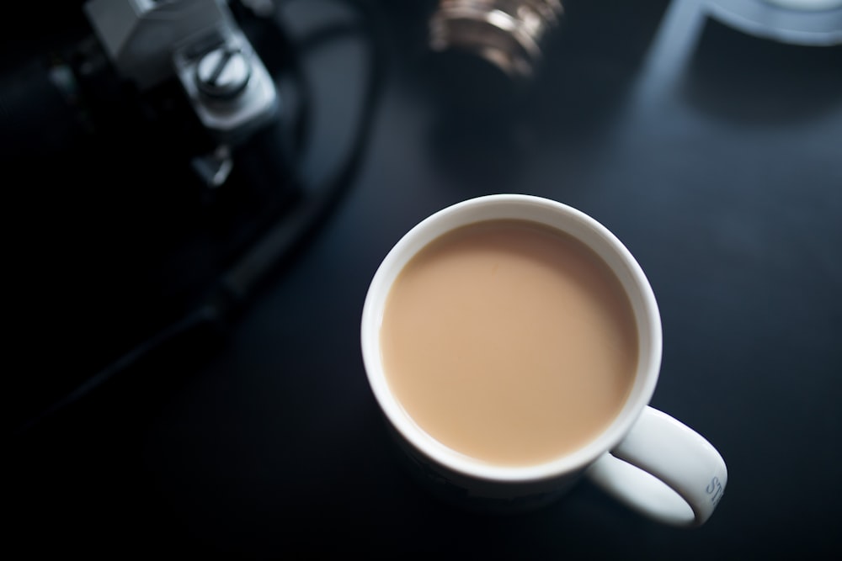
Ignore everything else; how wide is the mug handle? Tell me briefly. Close to 35 mm.
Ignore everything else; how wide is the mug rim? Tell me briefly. Close to 80 mm.
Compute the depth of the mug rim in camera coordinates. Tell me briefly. The camera is 281 mm from the mug rim.
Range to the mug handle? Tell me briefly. I'd say 262 mm.
